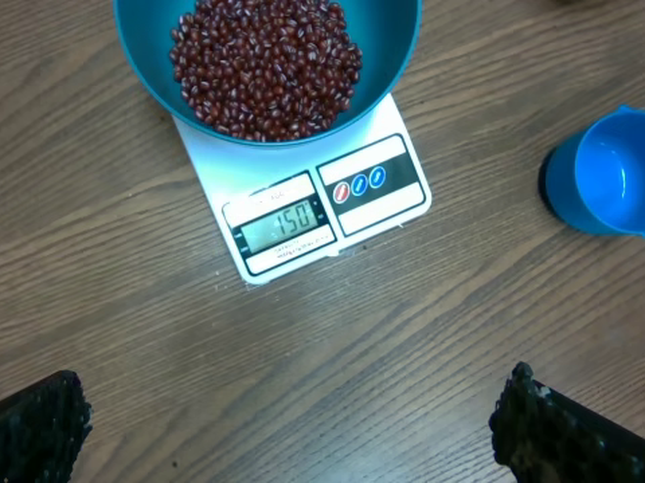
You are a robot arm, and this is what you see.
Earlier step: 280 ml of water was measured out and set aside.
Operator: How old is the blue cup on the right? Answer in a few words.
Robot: Can't tell from the photo.
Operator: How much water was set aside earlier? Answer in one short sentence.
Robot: 280 ml of water was set aside.
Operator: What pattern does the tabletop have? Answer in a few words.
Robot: Brown wood grain.
Operator: Give me the depth of the small blue scoop near (618, 173). [centimeters] Digits only.
Robot: 36.3
Operator: From the viewpoint of this shot, is the point at (317, 364) under 60 centimeters away?
Robot: Yes.
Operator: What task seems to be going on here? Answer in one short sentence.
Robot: Dark red beans in a bowl are being weighed on a digital scale.
Operator: Tell me how far into the scene the display near (280, 223) sits, measured from the camera. [centimeters] Digits only.
Robot: 31.4
Operator: Work out how far the point at (591, 120) is from the camera's viewpoint. [centimeters] Digits only.
Robot: 36.4
